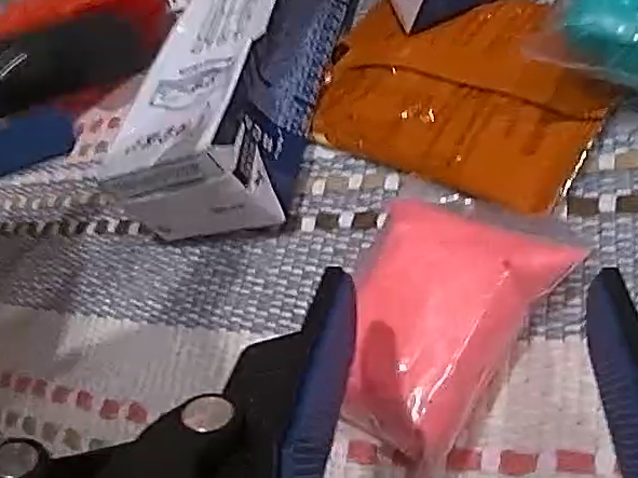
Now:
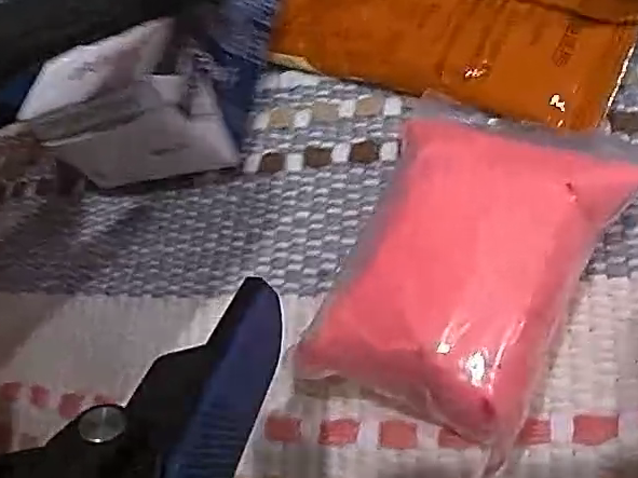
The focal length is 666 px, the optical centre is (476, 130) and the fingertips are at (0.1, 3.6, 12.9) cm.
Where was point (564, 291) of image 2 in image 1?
[496, 347]
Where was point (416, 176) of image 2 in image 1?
[388, 247]
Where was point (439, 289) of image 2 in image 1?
[394, 339]
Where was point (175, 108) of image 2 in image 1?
[231, 173]
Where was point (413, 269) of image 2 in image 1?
[376, 321]
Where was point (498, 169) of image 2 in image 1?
[451, 245]
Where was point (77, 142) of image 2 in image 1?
[148, 201]
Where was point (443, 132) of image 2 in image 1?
[415, 211]
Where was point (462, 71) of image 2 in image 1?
[447, 156]
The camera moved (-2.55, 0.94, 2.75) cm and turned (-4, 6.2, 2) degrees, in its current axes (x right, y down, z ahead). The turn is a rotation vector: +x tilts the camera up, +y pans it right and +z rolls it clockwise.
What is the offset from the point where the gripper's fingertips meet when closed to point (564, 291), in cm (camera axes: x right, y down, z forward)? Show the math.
Match in image 1: (496, 347)
Lens distortion: small
Without the rotation = (496, 347) rotated by (4, -6.2, -2) degrees = (431, 297)
Parallax in x = 431 - 564 = -133 px
Pixels from centre = 431 - 476 = -45 px
Depth = (focal length * move right - pixels from centre * move ahead) / parallax = (666 * (-2.55) - (-45) * 2.75) / (-133) = (-1698.3 - (-123.75)) / (-133) = -1574.55 / (-133) = 11.8 cm
Right of the camera = (x - centre x) * depth / focal length = (564 - 476) * 11.8 / 666 = 1.6 cm
Down from the camera = (y - centre y) * depth / focal length = (291 - 130) * 11.8 / 666 = 2.9 cm
Offset = (right, down, depth) - fingertips = (1.6, 2.9, 11.8) - (0.1, 3.6, 12.9) = (1.5, -0.7, -1.1) cm
If I closed now, would that point be between the fingertips? yes
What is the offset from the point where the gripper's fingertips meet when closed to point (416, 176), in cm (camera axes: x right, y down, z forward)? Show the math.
Match in image 1: (388, 247)
Lens distortion: small
Without the rotation = (388, 247) rotated by (4, -6.2, -2) degrees = (318, 206)
Parallax in x = 318 - 416 = -98 px
Pixels from centre = 318 - 476 = -158 px
Depth = (focal length * move right - pixels from centre * move ahead) / parallax = (666 * (-2.55) - (-158) * 2.75) / (-98) = (-1698.3 - (-434.5)) / (-98) = -1263.8 / (-98) = 12.9 cm
Right of the camera = (x - centre x) * depth / focal length = (416 - 476) * 12.9 / 666 = -1.2 cm
Down from the camera = (y - centre y) * depth / focal length = (176 - 130) * 12.9 / 666 = 0.9 cm
Offset = (right, down, depth) - fingertips = (-1.2, 0.9, 12.9) - (0.1, 3.6, 12.9) = (-1.3, -2.7, 0.0) cm
If I closed now, would that point be between the fingertips? no
